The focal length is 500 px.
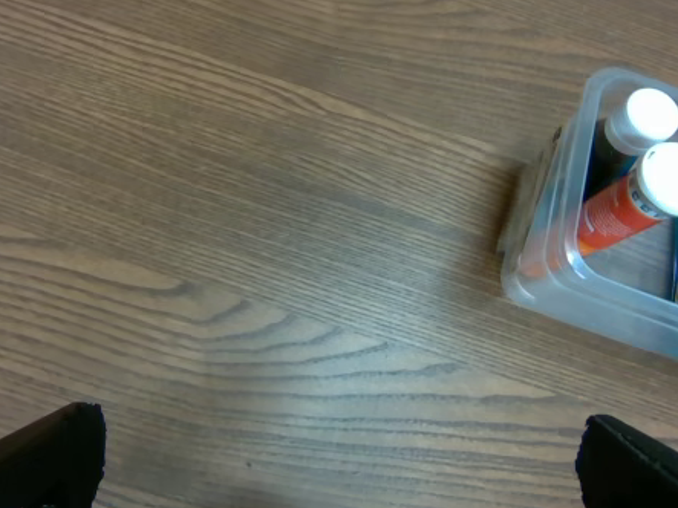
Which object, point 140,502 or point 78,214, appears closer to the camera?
point 140,502

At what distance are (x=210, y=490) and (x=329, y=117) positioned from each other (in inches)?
9.99

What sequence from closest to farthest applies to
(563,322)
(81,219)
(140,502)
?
(140,502), (81,219), (563,322)

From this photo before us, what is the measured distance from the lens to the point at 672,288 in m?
0.36

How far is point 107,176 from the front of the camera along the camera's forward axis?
0.32 m

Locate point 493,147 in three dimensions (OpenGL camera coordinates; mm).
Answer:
(115, 79, -370)

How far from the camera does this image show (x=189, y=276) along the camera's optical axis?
31.3 centimetres

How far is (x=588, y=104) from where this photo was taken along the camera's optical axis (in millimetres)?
274

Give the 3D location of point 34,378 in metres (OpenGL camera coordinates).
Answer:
(-0.176, -0.072, -0.285)

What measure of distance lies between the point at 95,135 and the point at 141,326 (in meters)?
0.13

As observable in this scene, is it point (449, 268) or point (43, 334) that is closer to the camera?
point (43, 334)

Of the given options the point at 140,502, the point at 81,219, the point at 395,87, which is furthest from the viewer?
the point at 395,87

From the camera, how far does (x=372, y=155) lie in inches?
13.93

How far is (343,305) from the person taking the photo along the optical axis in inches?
12.65

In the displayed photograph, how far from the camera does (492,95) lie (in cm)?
38.3

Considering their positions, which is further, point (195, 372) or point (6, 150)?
point (6, 150)

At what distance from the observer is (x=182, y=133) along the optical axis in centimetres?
33.8

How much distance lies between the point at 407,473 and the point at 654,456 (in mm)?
246

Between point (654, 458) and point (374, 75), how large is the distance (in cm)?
34.1

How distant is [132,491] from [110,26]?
0.31 metres

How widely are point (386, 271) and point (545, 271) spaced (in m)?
0.10

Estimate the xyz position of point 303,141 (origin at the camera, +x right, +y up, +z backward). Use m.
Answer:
(-0.025, 0.079, -0.349)

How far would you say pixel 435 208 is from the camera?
0.35 meters
